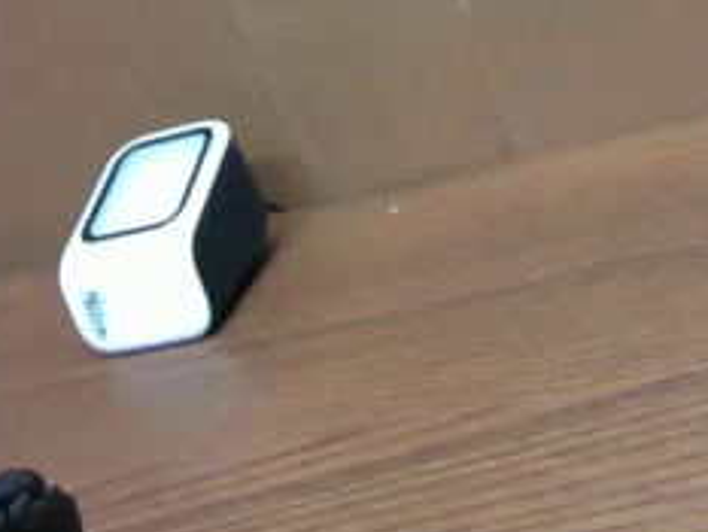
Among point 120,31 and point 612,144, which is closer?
point 612,144

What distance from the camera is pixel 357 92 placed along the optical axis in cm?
66.6

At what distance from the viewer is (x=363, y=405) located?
47.6cm

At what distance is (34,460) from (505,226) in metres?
0.273

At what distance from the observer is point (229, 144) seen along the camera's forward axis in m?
0.636

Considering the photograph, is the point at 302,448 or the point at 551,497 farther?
the point at 302,448

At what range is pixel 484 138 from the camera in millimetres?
655

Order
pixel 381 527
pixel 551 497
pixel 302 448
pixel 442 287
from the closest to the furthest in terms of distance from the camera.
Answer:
pixel 551 497, pixel 381 527, pixel 302 448, pixel 442 287

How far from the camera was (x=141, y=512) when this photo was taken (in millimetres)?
482

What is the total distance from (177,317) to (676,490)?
334mm

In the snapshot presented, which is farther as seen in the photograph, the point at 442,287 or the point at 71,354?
the point at 71,354

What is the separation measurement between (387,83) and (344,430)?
271 millimetres

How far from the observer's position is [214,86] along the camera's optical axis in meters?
0.697

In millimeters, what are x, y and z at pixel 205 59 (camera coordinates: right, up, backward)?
(-96, 139, -687)

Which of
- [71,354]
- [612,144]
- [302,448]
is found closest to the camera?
[302,448]

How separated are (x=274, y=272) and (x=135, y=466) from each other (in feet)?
0.548

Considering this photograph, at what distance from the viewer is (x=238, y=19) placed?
0.663m

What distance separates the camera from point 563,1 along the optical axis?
0.585m

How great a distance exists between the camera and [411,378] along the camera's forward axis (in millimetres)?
479

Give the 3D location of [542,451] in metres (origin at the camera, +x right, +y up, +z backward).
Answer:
(0.075, -0.074, -0.394)

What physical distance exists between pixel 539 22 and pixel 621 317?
0.761ft

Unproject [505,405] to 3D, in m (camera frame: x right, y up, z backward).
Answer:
(0.066, -0.060, -0.429)

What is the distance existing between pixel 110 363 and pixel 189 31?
219mm
